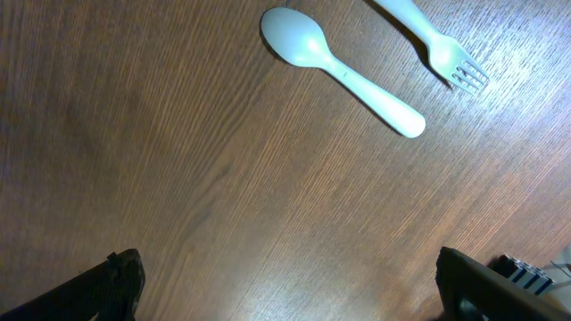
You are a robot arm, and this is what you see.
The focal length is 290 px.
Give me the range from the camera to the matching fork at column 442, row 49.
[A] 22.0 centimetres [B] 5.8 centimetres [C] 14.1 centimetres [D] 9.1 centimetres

[A] 22.0 centimetres

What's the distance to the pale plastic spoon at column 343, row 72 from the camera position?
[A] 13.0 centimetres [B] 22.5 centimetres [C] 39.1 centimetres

[B] 22.5 centimetres

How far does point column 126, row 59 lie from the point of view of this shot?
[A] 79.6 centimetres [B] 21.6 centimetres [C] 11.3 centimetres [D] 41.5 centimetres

[B] 21.6 centimetres

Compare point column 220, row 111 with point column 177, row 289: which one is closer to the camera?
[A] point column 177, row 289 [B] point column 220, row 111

[B] point column 220, row 111

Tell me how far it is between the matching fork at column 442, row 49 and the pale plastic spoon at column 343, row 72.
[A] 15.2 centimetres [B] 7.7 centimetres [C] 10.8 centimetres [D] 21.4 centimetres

[B] 7.7 centimetres

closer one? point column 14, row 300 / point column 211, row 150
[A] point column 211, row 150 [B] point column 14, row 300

[A] point column 211, row 150

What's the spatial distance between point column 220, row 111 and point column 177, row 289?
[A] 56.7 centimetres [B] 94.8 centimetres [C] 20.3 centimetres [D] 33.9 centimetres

[C] 20.3 centimetres

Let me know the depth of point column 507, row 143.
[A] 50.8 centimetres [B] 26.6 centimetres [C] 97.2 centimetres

[B] 26.6 centimetres

